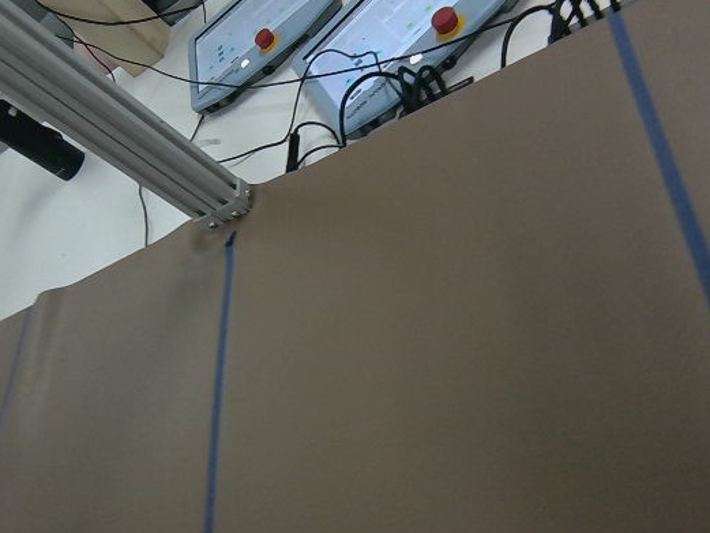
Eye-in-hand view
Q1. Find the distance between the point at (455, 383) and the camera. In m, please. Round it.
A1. Approximately 0.43 m.

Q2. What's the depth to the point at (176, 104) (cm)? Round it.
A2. Approximately 111 cm.

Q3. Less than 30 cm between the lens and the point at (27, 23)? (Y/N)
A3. N.

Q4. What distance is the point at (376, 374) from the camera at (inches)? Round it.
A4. Approximately 19 in.

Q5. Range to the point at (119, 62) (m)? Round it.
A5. Approximately 1.24 m.

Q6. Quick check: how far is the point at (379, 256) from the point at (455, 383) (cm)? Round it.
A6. Approximately 14 cm.

